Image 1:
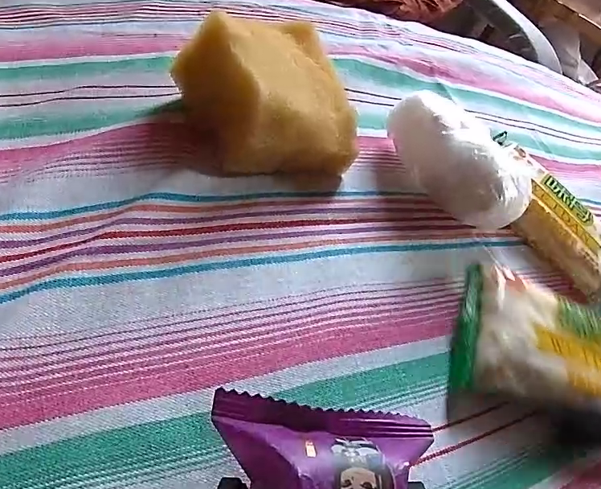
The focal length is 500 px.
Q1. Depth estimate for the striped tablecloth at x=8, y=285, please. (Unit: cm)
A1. 12.7 centimeters

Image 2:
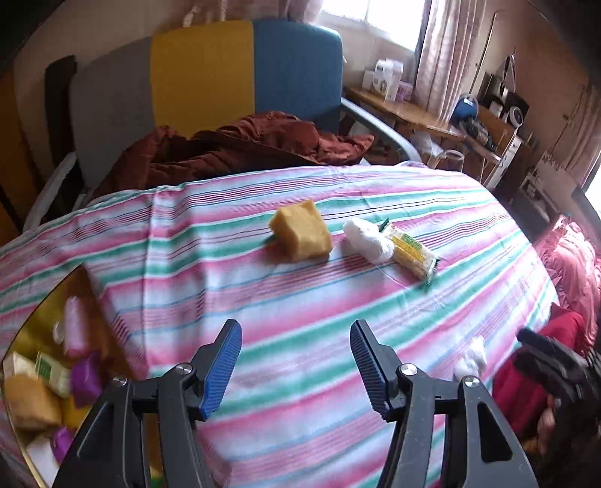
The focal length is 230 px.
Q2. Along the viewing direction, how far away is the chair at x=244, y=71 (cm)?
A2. 59.3 centimeters

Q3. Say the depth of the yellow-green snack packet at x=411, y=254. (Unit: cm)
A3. 29.3 centimeters

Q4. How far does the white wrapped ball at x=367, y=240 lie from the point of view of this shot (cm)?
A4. 27.9 centimeters

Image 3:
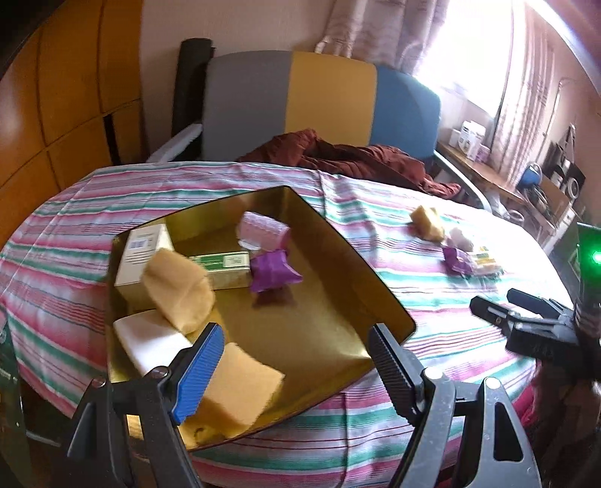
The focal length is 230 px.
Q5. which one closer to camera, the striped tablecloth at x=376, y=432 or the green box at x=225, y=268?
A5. the striped tablecloth

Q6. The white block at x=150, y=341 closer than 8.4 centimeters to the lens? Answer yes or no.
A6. no

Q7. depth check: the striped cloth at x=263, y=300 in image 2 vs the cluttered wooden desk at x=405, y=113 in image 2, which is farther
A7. the cluttered wooden desk

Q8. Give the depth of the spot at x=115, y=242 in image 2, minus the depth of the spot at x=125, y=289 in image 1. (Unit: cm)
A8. 12.5 centimeters

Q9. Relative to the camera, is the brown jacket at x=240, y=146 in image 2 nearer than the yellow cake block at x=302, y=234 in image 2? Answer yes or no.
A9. no

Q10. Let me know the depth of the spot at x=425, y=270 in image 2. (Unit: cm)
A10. 28.3 centimeters

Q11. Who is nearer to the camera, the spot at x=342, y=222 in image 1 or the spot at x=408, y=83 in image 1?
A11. the spot at x=342, y=222 in image 1

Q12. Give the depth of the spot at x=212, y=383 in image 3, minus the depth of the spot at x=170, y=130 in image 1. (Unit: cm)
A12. -5.4 centimeters

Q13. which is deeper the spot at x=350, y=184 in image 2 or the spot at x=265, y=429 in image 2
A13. the spot at x=350, y=184 in image 2

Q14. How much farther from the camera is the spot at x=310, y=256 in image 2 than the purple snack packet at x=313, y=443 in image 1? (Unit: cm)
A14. 18.2 centimeters

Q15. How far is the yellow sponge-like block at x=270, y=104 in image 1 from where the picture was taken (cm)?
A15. 17.3 centimeters

